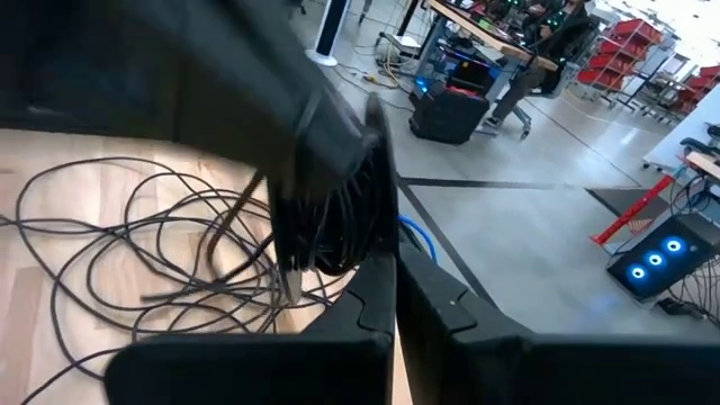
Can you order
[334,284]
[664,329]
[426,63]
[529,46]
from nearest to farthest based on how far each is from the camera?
[334,284] < [664,329] < [529,46] < [426,63]

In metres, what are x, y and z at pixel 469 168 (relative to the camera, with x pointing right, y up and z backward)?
(0.803, 0.232, -2.627)

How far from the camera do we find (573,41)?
9.732 feet

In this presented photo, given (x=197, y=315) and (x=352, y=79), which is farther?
(x=352, y=79)

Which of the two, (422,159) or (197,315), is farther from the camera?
(422,159)

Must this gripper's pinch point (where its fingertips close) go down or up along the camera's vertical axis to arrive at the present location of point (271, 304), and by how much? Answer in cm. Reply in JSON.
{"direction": "down", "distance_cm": 6.6}

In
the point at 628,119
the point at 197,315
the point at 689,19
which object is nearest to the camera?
the point at 197,315

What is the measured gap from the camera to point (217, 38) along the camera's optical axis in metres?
0.065

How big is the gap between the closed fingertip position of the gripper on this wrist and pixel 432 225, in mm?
1846

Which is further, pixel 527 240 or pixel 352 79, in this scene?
pixel 352 79

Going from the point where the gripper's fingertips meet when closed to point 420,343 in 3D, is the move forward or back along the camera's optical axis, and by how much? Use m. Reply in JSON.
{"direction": "back", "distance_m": 0.034}

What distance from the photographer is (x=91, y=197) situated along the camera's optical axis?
308 millimetres

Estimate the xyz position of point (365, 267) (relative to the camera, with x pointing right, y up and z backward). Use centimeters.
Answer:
(0.1, -1.6, -8.5)

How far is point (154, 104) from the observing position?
0.245 feet

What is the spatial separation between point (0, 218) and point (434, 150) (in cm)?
253.6

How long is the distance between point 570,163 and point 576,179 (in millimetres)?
343

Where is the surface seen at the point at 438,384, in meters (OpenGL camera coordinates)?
(0.014, -0.033, -0.065)

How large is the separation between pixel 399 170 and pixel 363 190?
214.1cm

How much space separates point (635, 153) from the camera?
4786mm

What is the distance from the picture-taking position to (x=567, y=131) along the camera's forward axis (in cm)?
442.9

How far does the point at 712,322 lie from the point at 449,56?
258.8 centimetres

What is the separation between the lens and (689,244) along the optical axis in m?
1.952

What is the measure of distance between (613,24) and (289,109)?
6.342 meters

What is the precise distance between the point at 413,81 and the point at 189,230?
3.398 metres

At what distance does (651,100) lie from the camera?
4652 mm

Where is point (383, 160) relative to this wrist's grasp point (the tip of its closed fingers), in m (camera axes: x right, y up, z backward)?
(-0.003, 0.031, -0.003)

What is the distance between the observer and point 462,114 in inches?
106.52
